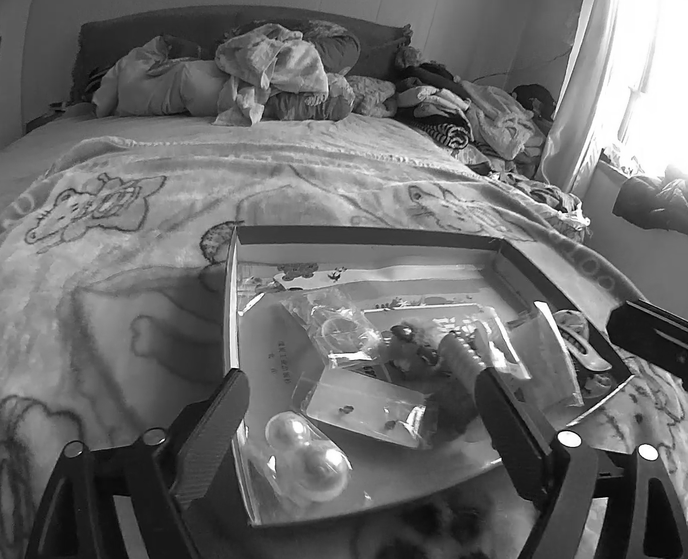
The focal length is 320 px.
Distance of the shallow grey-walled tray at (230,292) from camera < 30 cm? Yes
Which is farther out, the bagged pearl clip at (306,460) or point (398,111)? Point (398,111)
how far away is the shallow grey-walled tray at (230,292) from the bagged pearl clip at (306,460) ~12.5 cm
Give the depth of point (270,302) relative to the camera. ~24.2 cm
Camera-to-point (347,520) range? ~12.2 cm
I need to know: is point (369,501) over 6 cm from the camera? Yes
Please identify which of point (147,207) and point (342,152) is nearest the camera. Point (147,207)
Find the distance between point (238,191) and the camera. ~40.3 cm
